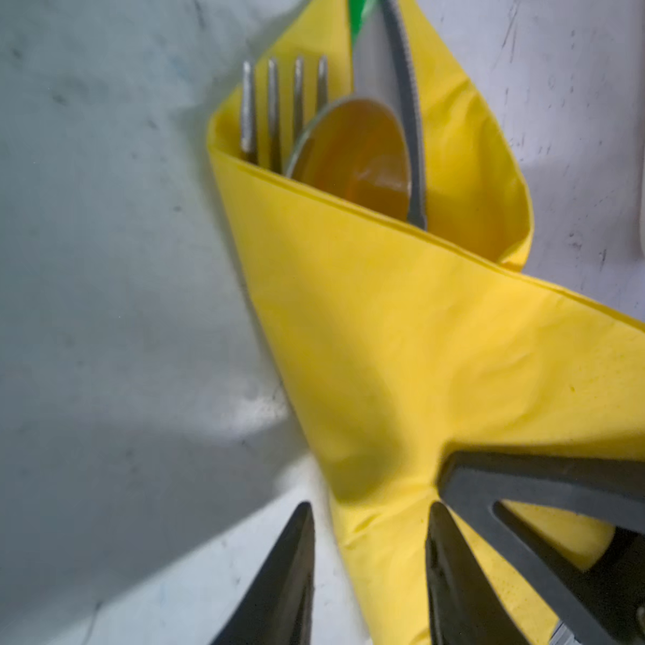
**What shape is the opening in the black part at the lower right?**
It is roughly triangular.

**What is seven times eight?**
Fifty-six

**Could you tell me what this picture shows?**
A fork, a spoon and a serrated knife are tucked into a folded yellow wrap on a scuffed pale surface, with dark gripper parts along the bottom.

**Project the fingertip-to-napkin @ (425, 335) vector onto the approach axis: how long is it?**
1.5 cm.

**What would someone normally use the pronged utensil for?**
Picking up food to eat

